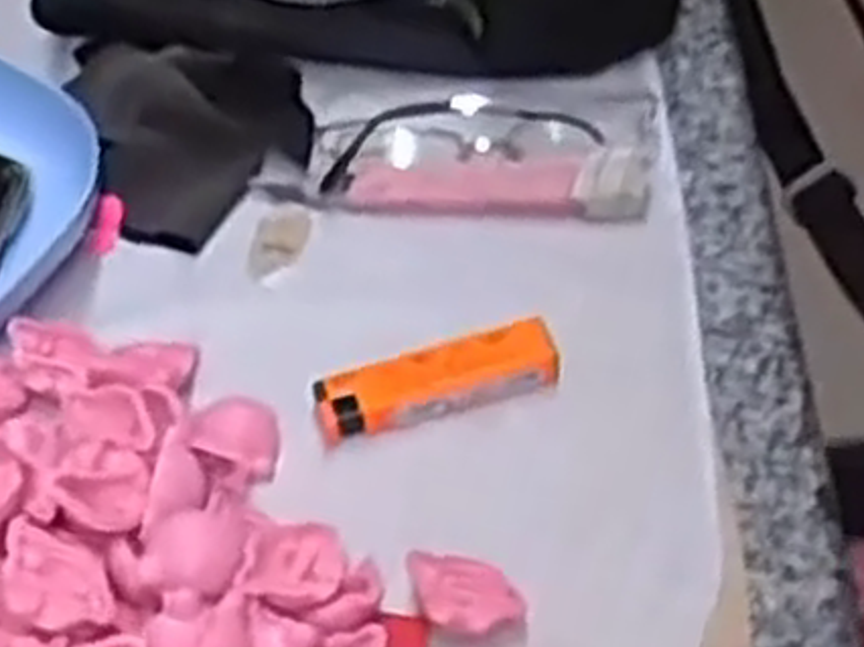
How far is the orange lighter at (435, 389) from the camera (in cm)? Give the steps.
Opposite edges: (314, 414), (557, 347)
Actual size ≈ 8.4 cm
Size in the image = √((557 − 314)² + (414 − 347)²) = 252 px
Focal length ≈ 1590 px
Depth = focal length × actual size ÷ size in the image = 1590 × 8.4 ÷ 252 = 53.0 cm
